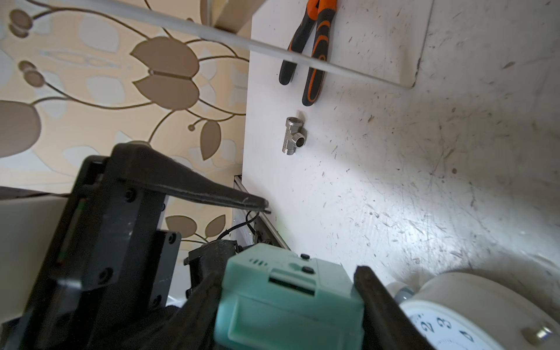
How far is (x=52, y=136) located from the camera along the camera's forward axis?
0.414 meters

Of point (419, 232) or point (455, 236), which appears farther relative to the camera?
point (419, 232)

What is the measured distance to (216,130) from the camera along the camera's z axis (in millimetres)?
568

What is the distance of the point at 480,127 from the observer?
0.423 ft

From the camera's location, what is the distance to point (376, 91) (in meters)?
0.190

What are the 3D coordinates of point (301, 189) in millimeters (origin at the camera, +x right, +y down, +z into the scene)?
(26, 26, 302)

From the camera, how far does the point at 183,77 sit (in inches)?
19.36

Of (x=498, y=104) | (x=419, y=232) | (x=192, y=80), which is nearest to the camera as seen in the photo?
(x=498, y=104)

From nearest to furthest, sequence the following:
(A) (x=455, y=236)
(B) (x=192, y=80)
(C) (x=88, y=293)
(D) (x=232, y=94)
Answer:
(C) (x=88, y=293) < (A) (x=455, y=236) < (B) (x=192, y=80) < (D) (x=232, y=94)

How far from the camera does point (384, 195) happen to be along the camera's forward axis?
0.188 m

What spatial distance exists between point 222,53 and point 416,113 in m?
0.512

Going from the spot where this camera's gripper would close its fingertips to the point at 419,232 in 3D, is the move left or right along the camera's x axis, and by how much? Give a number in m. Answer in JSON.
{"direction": "right", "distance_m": 0.111}

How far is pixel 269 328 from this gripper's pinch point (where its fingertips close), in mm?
27

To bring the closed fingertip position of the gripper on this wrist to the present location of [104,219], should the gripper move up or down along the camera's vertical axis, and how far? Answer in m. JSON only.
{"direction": "up", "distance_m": 0.029}

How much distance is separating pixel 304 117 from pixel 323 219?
0.456ft

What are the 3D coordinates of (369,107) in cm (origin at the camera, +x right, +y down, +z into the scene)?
(8.6, -6.0, 19.7)

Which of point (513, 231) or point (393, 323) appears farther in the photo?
point (513, 231)

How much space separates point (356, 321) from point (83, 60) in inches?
24.02

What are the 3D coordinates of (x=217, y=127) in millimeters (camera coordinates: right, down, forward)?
(-195, -118, 567)

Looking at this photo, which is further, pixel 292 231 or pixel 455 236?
pixel 292 231

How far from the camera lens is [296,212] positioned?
1.035 feet

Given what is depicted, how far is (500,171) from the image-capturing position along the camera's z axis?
12.2cm

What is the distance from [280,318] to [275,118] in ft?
1.069

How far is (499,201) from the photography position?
123 millimetres

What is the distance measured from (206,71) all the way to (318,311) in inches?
22.48

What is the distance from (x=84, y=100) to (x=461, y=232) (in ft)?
2.133

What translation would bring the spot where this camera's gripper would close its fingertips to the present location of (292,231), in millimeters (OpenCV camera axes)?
(13, 43, 233)
